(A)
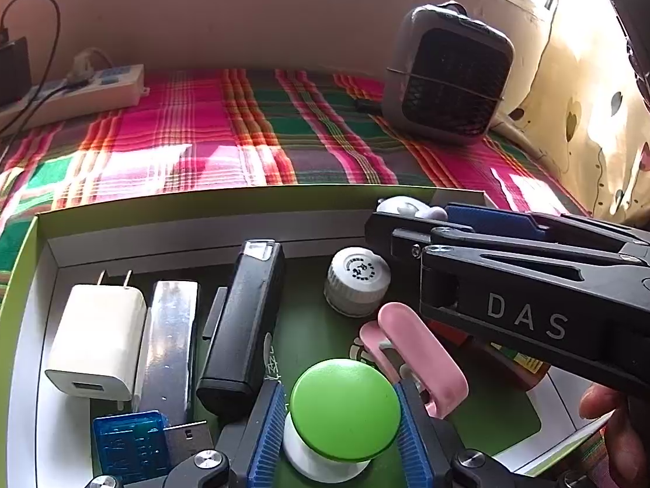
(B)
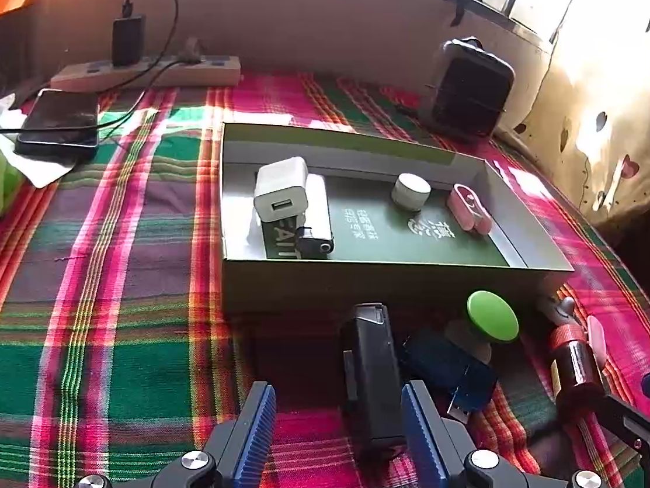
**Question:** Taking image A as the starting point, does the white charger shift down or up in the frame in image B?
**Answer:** up

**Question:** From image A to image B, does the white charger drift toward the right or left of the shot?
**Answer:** right

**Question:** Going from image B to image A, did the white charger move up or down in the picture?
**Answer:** down

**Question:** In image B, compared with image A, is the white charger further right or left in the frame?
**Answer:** right

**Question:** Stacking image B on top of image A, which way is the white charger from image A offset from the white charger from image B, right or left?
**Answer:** left

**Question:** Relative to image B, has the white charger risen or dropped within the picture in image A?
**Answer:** dropped

